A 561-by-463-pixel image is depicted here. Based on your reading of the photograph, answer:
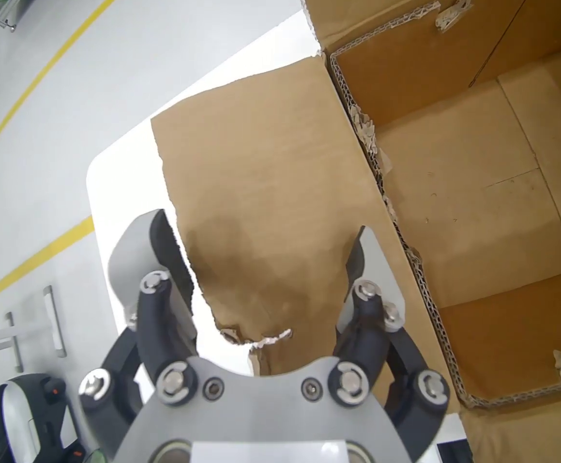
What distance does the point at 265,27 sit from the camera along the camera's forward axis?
0.986 meters

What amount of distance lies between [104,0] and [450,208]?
2.313 metres

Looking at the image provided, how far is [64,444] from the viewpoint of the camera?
1143 millimetres

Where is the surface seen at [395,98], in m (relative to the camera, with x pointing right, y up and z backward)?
(0.113, 0.130, -0.224)

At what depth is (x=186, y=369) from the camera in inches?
2.34

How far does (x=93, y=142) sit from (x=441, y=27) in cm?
173.6

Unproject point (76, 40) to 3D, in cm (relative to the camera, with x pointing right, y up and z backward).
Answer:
(-143.4, 134.2, -137.4)

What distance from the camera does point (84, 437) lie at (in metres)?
1.249

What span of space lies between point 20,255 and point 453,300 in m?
2.452

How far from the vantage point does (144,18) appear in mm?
1197

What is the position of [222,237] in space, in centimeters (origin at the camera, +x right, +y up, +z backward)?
(-3.6, -0.4, -14.5)

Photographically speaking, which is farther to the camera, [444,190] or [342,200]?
[444,190]

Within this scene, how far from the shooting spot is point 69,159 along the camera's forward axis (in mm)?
1341

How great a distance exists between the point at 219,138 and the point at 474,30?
8.30 inches

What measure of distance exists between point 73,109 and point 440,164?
6.648ft

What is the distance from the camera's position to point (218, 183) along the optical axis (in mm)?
147

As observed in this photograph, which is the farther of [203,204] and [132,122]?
[132,122]

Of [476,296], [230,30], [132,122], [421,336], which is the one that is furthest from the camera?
[132,122]

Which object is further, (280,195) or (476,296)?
(476,296)

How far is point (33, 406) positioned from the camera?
102.2 cm

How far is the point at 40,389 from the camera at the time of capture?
1149 millimetres

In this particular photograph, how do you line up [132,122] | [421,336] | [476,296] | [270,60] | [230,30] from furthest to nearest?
[132,122], [230,30], [270,60], [476,296], [421,336]

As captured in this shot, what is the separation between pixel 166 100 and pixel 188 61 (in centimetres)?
22.4
